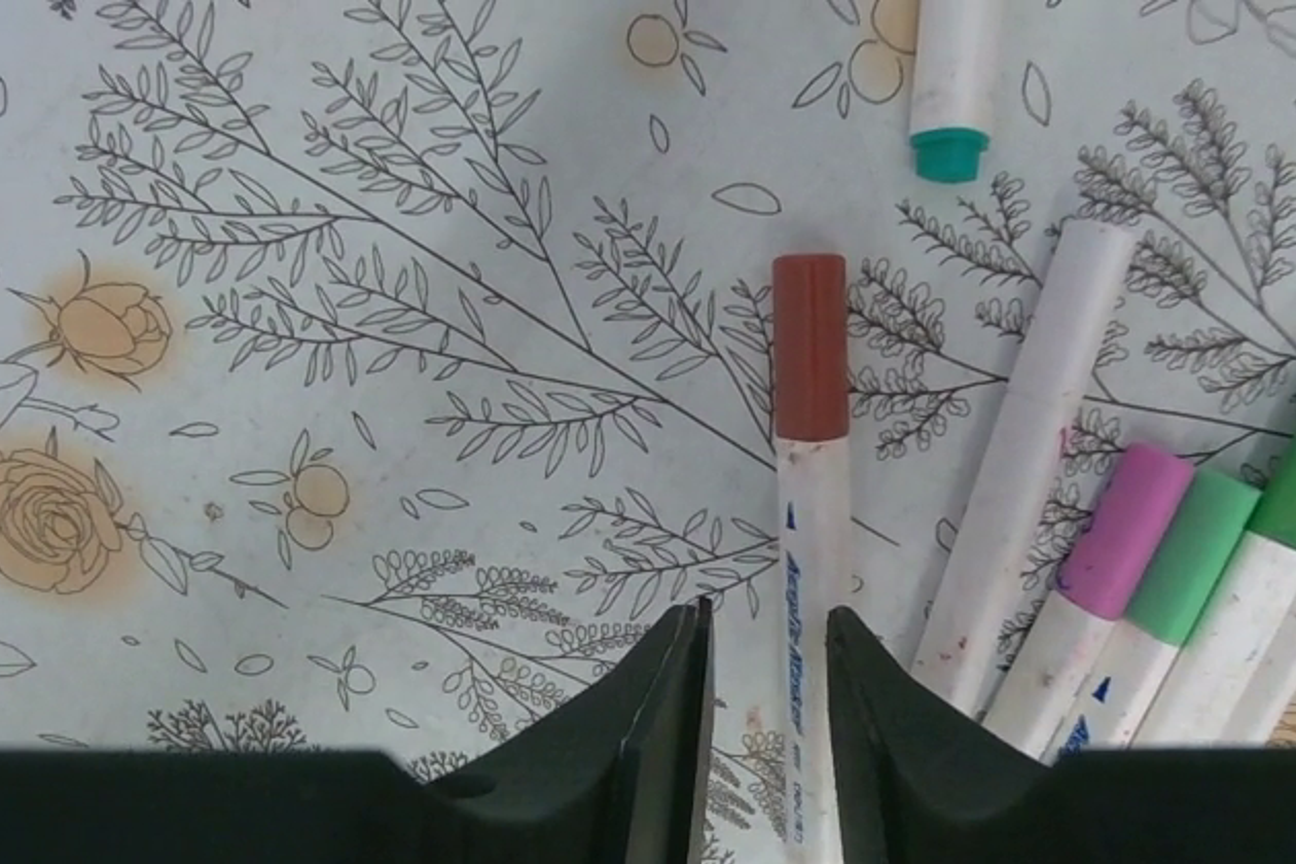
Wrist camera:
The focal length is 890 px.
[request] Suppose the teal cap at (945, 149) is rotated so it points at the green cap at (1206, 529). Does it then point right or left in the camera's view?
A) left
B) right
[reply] B) right
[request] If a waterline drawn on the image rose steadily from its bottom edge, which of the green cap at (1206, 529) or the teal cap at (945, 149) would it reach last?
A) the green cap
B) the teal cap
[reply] B) the teal cap
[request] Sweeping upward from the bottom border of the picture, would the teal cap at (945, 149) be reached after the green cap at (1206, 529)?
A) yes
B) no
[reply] A) yes
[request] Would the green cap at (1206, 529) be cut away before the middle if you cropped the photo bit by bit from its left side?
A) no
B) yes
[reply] A) no
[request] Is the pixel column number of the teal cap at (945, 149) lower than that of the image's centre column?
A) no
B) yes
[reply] A) no
